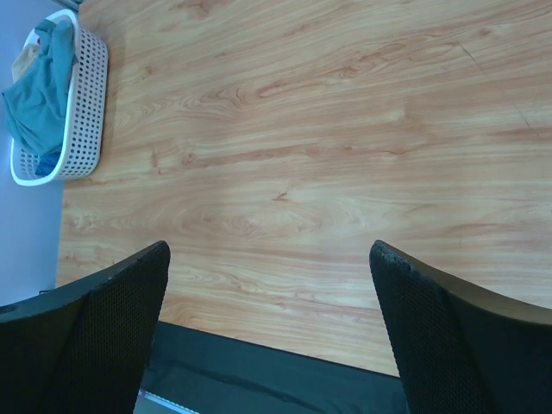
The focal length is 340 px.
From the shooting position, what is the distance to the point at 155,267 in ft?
0.436

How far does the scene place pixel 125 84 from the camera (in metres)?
0.680

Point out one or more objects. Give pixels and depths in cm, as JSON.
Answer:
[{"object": "white slatted laundry basket", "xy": [86, 112], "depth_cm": 65.7}]

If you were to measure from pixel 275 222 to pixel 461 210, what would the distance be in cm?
22.4

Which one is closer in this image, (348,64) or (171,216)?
(348,64)

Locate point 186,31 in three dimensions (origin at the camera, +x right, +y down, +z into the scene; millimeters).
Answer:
(-153, -312, 594)

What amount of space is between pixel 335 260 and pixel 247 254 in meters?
0.133

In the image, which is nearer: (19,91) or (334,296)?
(334,296)

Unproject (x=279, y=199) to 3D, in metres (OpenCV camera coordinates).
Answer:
(0.010, -0.008, 0.459)

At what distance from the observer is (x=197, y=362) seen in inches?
19.91

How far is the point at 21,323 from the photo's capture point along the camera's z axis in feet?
0.207

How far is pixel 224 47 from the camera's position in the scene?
54.0 cm

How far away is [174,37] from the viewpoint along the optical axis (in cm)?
61.0

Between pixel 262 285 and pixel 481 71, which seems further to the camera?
pixel 262 285

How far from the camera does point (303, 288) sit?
1.409ft

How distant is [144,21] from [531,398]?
788 millimetres

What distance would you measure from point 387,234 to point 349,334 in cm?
12.6

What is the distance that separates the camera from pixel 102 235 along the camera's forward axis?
0.676 metres
